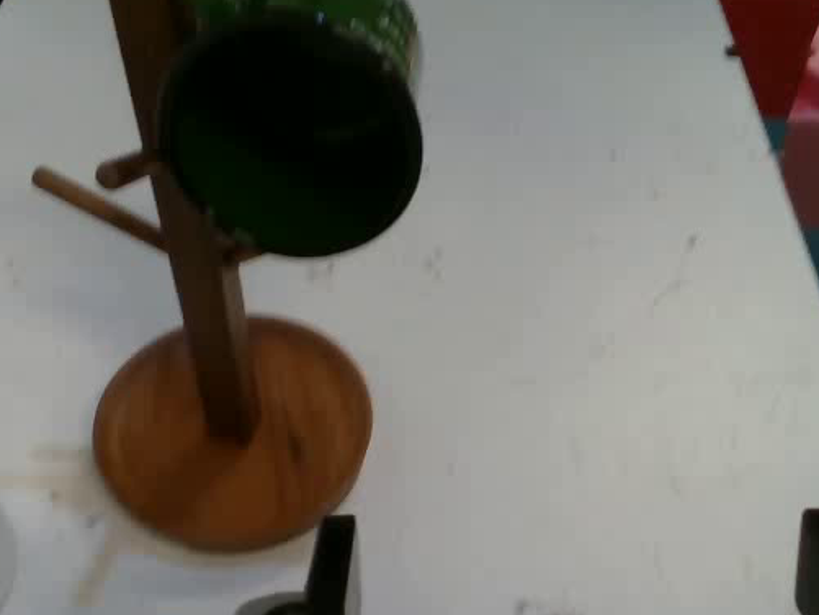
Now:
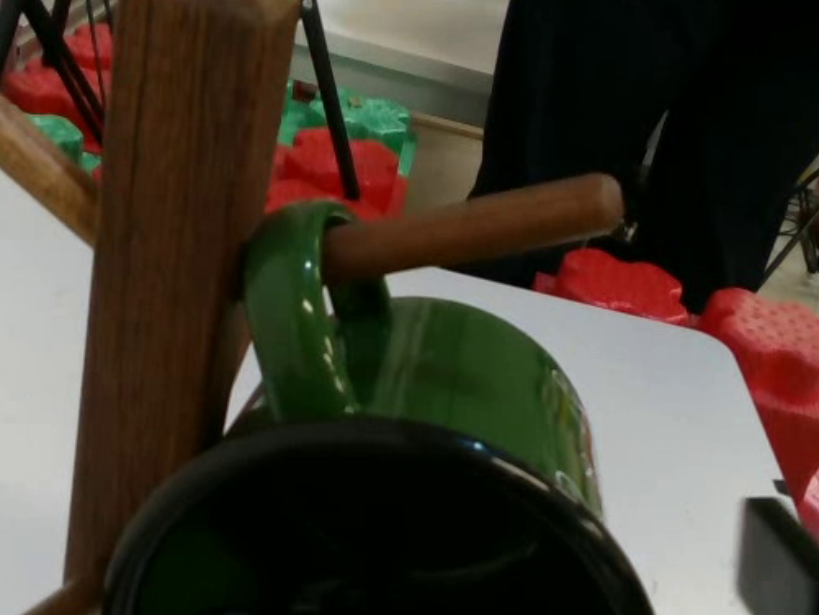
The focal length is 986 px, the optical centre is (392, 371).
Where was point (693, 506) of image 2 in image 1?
[651, 84]
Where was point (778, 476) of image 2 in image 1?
[729, 42]
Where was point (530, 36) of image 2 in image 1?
out of view
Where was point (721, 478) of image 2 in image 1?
[677, 57]
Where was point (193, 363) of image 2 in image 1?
[161, 7]
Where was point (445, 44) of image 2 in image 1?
out of view
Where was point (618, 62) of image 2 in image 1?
out of view
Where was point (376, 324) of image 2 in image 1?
out of view
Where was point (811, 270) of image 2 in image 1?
out of view
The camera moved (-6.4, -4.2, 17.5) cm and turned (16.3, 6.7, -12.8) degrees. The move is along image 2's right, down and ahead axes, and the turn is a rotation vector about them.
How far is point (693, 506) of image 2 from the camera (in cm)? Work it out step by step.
Same point in image 1: (651, 84)
Lens distortion: small
With the camera's turn undone = (651, 84) rotated by (-16.3, -6.7, 12.8) degrees = (548, 421)
Shift in x = 548 − 693 = -145 px
Pixels from centre = 548 − 392 = 156 px
Depth = (focal length × move right − pixels from centre × move ahead) ÷ shift = (986 × (-6.4) − 156 × 17.5) ÷ (-145) = (-6310.4 − 2730) ÷ (-145) = -9040.4 ÷ (-145) = 62.3 cm
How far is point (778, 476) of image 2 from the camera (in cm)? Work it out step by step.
Same point in image 1: (729, 42)
Lens distortion: small
With the camera's turn undone = (729, 42) rotated by (-16.3, -6.7, 12.8) degrees = (623, 401)
Shift in x = 623 − 778 = -155 px
Pixels from centre = 623 − 392 = 231 px
Depth = (focal length × move right − pixels from centre × move ahead) ÷ shift = (986 × (-6.4) − 231 × 17.5) ÷ (-155) = (-6310.4 − 4042.5) ÷ (-155) = -10352.9 ÷ (-155) = 66.8 cm
